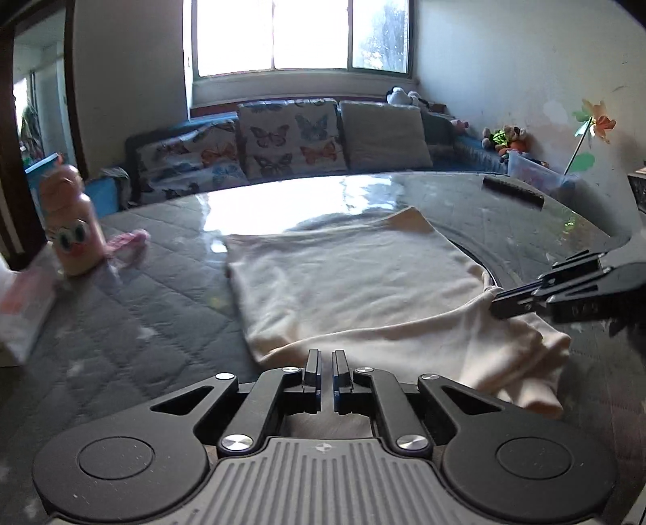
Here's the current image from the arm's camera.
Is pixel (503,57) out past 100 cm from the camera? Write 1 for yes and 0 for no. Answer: 1
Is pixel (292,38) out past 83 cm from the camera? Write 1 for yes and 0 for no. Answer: 1
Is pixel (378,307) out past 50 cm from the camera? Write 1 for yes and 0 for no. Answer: 0
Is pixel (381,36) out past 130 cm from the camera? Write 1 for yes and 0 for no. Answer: 1
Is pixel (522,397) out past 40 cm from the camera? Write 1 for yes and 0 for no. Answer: 0
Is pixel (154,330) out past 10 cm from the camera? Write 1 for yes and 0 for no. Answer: 1
